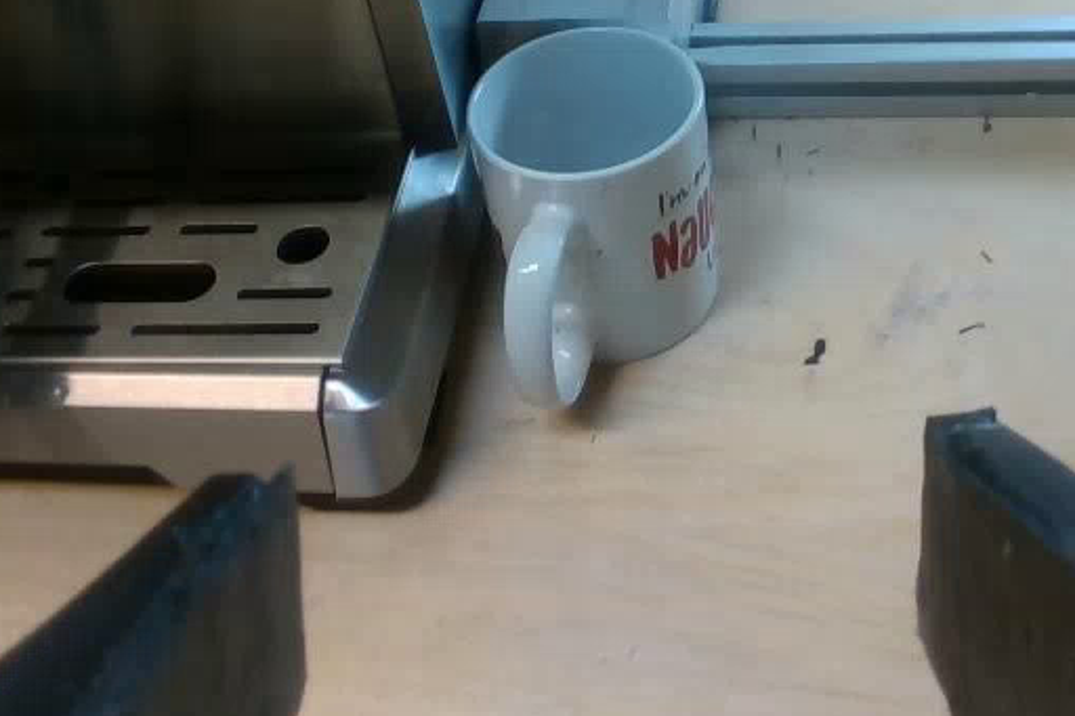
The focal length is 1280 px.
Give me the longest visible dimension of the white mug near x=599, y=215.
12.1 cm
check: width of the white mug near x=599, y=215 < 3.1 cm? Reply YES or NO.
NO
